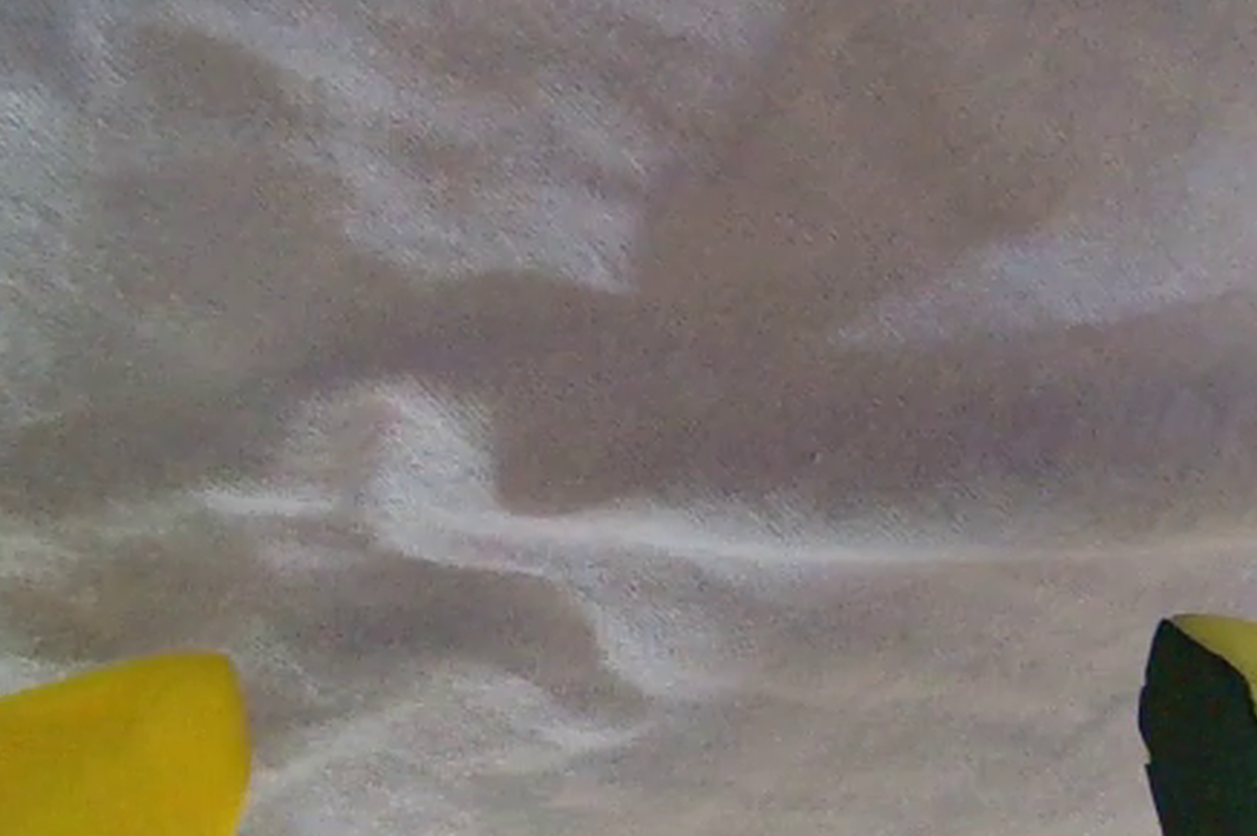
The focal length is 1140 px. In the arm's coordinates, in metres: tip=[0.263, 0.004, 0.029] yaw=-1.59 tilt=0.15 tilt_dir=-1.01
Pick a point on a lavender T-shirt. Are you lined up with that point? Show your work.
Lavender T-shirt: pixel (690, 142)
Going straight down, the gripper lands at: (663, 533)
Error right in the image ≈ 0.003 m
Error up in the image ≈ 0.040 m
Image right, in the arm's axes = (cos(yaw), sin(yaw)) = (cos(-1.59), sin(-1.59)) = (-0.019, -1.000)
Image up, in the arm's axes = (-sin(yaw), cos(yaw)) = (1.000, -0.019)
Move = error right * image right + error up * image up = 0.003 * (-0.019, -1.000) + 0.040 * (1.000, -0.019) = (0.040, -0.004) m
Target = tip + move = (0.263, 0.004) + (0.040, -0.004) = (0.303, 0.000) m
Length of the move = sqrt(0.040^2 + (-0.004)^2) = 0.040 m
Lined up (within 0.02 m)? 0.040 >= 0.02, so no
